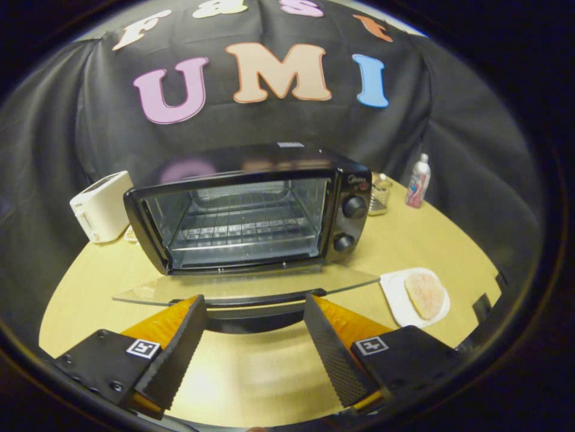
foreground pick, the bench at pixel [409, 246] vs the surface at [191, 249] ... the surface at [191, 249]
the surface at [300, 365] depth from viewpoint ... 17.1 cm
the surface at [208, 176] observed depth ... 19.8 cm
lens-to-white plate at pixel [395, 294] distance ... 25.7 cm
the surface at [172, 151] camera distance ... 59.4 cm
depth order the surface at [338, 363] vs the surface at [97, 289] - farther ... the surface at [97, 289]
the surface at [189, 143] z-depth ... 59.6 cm
